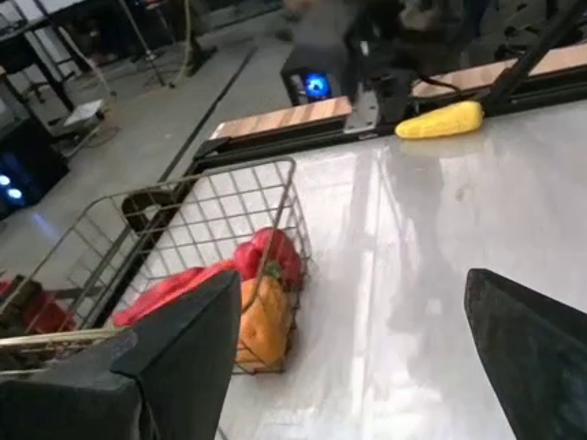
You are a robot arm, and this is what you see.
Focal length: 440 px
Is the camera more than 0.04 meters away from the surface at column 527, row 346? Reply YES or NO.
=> YES
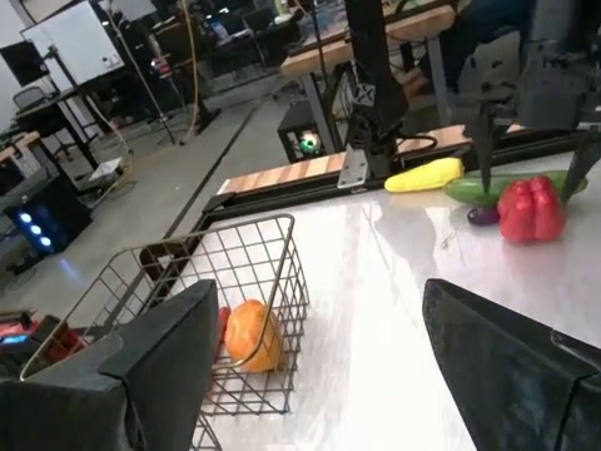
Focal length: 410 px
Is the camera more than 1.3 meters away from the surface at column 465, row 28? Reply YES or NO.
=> YES
